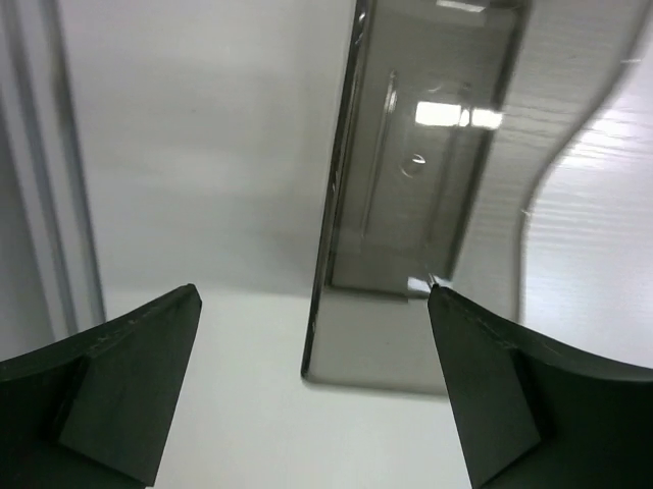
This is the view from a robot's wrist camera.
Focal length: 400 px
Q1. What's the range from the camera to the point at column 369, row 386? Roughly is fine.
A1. It's roughly 24cm from the lens.

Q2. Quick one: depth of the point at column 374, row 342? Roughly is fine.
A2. Estimated at 23cm.

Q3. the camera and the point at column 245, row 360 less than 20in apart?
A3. yep

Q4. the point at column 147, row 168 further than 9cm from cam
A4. yep

